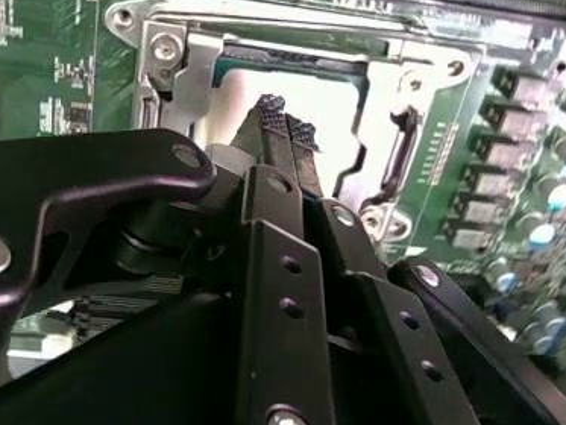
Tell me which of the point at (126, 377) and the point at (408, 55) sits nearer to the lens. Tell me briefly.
The point at (126, 377), by the look of it.
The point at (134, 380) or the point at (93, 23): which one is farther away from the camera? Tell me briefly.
Looks like the point at (93, 23).
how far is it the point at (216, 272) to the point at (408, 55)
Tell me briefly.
About 9.6 centimetres.
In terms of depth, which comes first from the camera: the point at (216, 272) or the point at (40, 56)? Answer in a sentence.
The nearer one is the point at (216, 272).
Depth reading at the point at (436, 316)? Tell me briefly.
About 11.3 centimetres.
